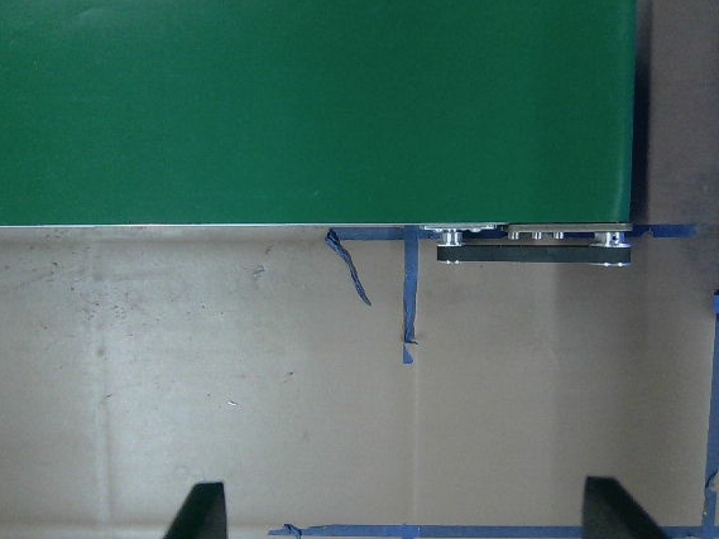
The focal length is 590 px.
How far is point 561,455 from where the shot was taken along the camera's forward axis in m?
0.46

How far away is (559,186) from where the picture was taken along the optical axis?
14.84 inches

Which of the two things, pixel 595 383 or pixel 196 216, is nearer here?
pixel 196 216

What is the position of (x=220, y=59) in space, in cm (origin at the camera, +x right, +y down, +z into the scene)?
(-8.8, -13.3, 37.6)

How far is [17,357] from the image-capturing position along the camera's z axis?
46.7 centimetres

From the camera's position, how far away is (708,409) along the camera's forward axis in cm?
45.6

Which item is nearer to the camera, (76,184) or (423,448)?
(76,184)

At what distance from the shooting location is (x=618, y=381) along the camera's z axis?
45.6cm

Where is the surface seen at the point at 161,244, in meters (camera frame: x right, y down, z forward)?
(-0.154, -0.020, 0.456)

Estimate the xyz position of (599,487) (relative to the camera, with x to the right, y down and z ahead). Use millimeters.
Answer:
(56, 51, 136)

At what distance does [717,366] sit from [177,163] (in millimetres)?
426

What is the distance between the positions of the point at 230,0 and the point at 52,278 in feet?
0.83

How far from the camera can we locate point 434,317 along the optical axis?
0.46m

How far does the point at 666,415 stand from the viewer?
17.98 inches

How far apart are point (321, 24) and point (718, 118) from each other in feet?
0.98

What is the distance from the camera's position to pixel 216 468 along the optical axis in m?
0.47

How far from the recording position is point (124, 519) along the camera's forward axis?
476 millimetres

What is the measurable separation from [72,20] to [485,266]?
33.0 cm

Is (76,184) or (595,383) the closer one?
(76,184)

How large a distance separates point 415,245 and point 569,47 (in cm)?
17.0

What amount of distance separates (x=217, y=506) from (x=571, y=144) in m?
0.32
